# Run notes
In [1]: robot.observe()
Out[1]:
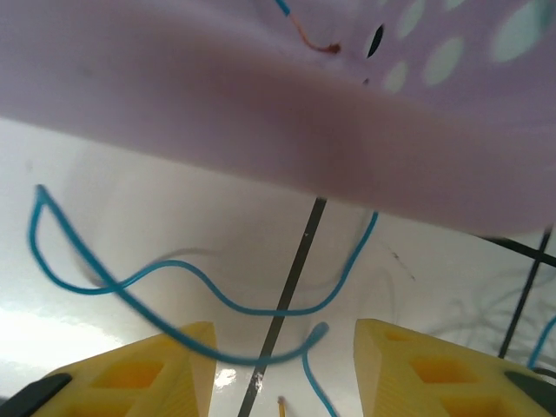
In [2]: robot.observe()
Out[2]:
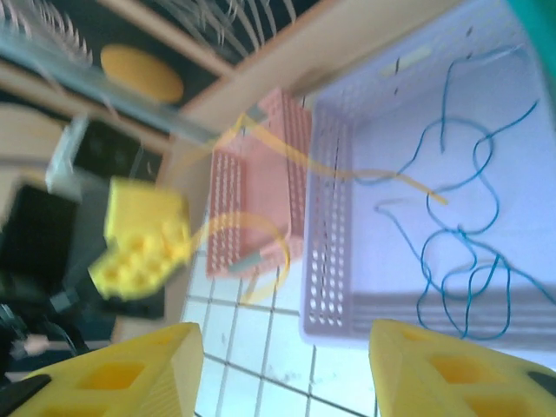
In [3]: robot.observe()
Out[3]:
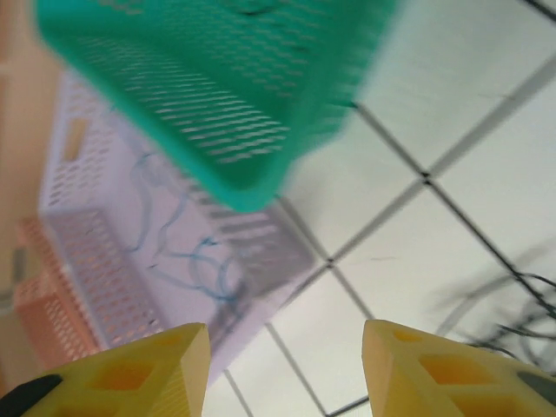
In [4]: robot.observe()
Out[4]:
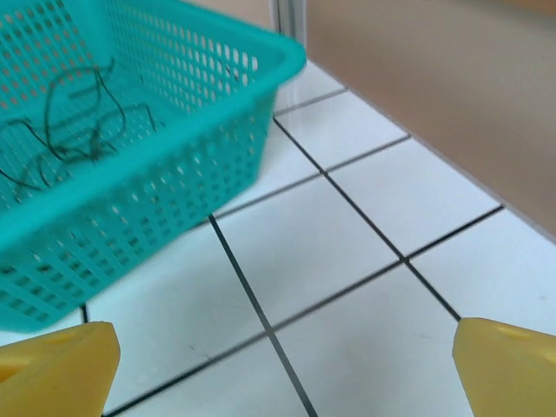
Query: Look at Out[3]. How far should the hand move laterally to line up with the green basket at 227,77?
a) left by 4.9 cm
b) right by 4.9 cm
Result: a) left by 4.9 cm
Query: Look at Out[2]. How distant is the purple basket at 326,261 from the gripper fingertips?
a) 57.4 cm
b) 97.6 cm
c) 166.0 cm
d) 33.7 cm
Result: d) 33.7 cm
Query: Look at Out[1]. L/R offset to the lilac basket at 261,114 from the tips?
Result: left by 0.7 cm
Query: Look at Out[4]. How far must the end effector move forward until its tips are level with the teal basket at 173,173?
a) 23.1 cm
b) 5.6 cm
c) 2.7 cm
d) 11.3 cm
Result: d) 11.3 cm
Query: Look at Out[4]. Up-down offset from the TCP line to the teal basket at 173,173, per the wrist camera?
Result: up by 0.6 cm
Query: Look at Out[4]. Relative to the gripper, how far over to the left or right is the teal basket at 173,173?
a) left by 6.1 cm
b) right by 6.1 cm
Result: a) left by 6.1 cm
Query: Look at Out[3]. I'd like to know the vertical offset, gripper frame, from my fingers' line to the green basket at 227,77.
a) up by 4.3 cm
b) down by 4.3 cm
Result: a) up by 4.3 cm
